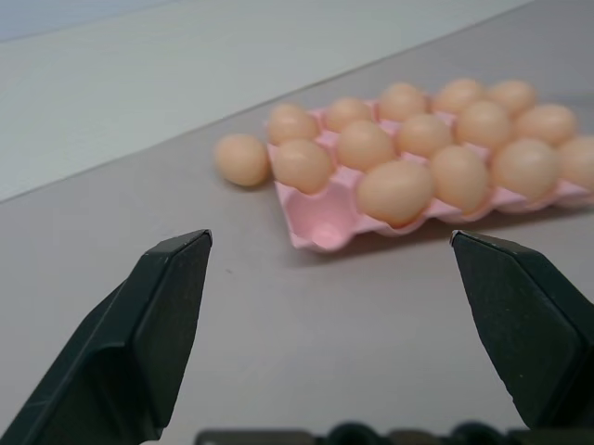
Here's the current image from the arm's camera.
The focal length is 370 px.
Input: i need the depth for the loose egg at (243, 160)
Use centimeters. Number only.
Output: 26.6
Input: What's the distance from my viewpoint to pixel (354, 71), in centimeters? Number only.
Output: 40.4
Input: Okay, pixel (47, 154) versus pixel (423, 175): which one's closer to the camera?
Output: pixel (423, 175)
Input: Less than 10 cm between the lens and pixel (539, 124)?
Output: no
